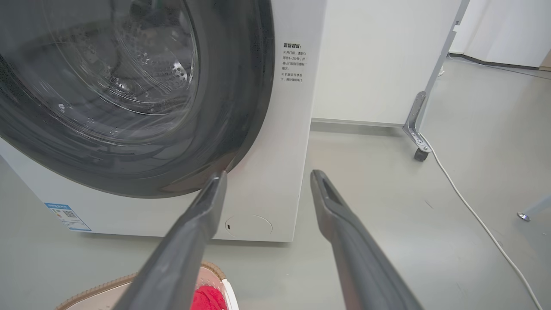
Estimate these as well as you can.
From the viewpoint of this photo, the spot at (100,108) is 36.7 cm away.
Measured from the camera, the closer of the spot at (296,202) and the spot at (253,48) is the spot at (253,48).
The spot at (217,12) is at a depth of 24.3 cm.
